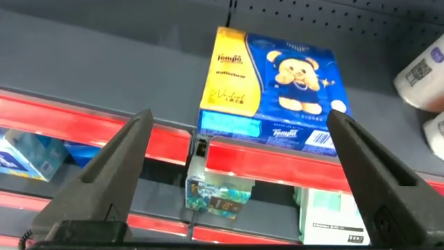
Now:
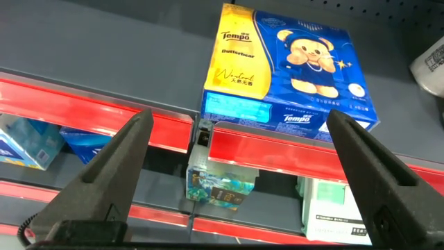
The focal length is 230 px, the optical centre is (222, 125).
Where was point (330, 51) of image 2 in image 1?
[315, 70]
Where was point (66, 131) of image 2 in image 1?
[70, 144]
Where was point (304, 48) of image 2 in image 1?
[291, 68]
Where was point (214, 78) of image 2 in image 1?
[209, 97]
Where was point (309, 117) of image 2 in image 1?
[295, 131]
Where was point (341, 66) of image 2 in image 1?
[325, 84]
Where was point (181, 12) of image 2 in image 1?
[179, 33]
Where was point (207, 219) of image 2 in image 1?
[207, 228]
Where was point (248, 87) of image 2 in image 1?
[240, 106]
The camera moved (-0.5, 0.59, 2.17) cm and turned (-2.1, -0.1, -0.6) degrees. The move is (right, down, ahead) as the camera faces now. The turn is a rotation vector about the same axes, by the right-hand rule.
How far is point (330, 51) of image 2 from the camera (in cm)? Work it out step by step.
In image 1: (315, 70)
Lens distortion: small
Without the rotation = (315, 70) rotated by (2.1, 0.1, 0.6) degrees = (317, 62)
Disparity in x = 317 - 330 = -13 px
Pixels from centre = 317 - 222 = 95 px
Depth = (focal length * move right - pixels from centre * move ahead) / disparity = (230 * (-0.5) - 95 * 2.17) / (-13) = (-115 - 206.15) / (-13) = -321.15 / (-13) = 24.7 cm
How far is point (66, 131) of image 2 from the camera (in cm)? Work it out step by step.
In image 1: (70, 144)
Lens distortion: small
Without the rotation = (70, 144) rotated by (2.1, 0.1, 0.6) degrees = (71, 134)
Disparity in x = 71 - 66 = 5 px, too small to triangulate
Estimated depth ≈ 48.2 cm
